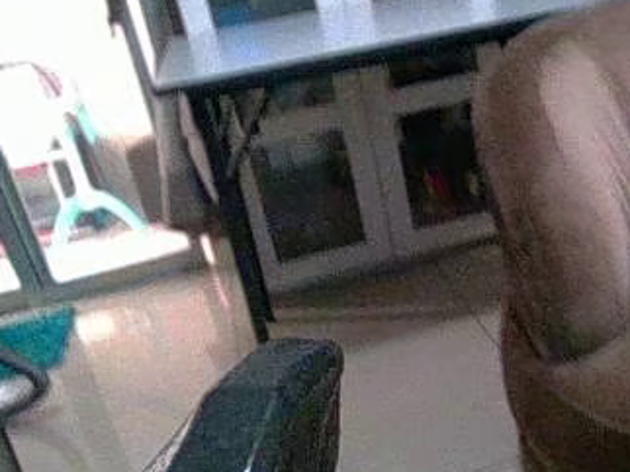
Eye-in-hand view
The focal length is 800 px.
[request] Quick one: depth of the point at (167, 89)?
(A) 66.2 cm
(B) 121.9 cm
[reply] (B)
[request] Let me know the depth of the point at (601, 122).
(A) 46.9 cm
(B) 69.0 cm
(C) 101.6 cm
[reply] (C)
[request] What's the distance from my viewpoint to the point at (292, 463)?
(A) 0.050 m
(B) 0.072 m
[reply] (B)
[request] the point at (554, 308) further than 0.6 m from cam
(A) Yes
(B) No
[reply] (A)
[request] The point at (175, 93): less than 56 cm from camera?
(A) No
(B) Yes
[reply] (A)
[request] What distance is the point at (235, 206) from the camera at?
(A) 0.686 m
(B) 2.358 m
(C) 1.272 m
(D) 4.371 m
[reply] (C)
